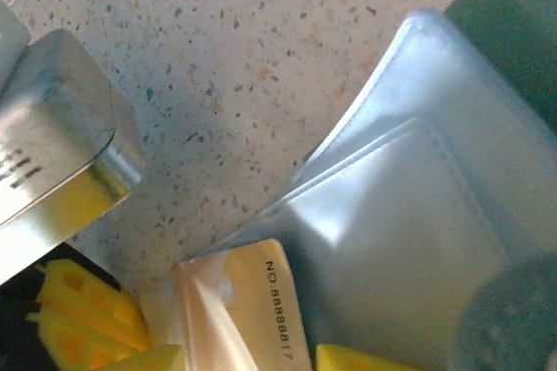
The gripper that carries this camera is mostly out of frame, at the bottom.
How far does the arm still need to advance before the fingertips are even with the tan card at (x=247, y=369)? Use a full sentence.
The forward distance from the fingertips along the tool axis to the tan card at (x=247, y=369) is 0.8 centimetres.
